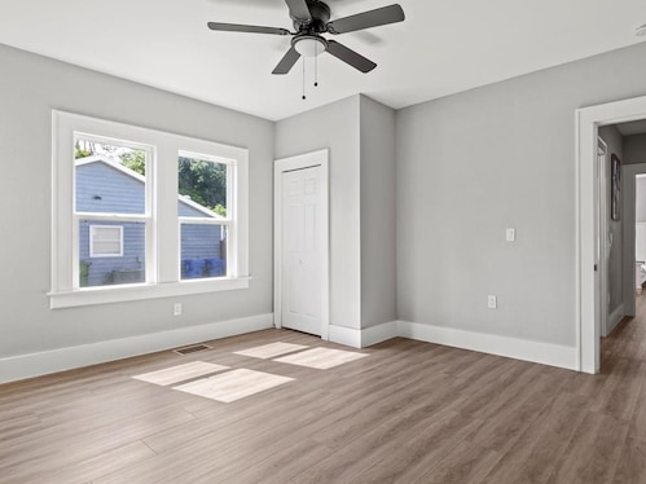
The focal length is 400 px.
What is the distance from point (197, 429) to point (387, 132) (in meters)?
3.68

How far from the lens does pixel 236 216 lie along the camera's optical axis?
5.07 meters

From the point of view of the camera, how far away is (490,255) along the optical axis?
4053 millimetres

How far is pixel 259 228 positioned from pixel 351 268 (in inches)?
58.0

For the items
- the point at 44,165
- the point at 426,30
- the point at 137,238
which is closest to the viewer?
the point at 426,30

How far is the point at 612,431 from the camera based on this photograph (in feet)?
7.67

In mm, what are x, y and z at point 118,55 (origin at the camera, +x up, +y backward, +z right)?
(1606, -3550, -1749)

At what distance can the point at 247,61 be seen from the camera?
360 cm

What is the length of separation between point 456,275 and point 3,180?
168 inches

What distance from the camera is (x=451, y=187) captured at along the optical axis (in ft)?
14.3

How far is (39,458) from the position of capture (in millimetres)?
2229

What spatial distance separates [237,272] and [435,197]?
8.42 feet

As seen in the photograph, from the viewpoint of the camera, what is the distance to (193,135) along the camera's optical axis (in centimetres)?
464

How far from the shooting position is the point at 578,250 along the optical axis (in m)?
3.43

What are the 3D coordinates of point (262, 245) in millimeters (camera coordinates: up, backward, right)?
(-44, -5294, -787)

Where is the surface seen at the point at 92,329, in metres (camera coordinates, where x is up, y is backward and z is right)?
(-0.82, -3.87, -2.16)

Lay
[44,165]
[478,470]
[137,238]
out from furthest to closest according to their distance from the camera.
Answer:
[137,238], [44,165], [478,470]

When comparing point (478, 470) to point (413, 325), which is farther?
point (413, 325)

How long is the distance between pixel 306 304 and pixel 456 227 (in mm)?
2033

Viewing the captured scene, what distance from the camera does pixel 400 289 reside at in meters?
4.81

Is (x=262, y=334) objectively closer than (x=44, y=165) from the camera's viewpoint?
No

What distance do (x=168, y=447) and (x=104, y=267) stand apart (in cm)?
233

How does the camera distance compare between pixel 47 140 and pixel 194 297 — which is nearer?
pixel 47 140
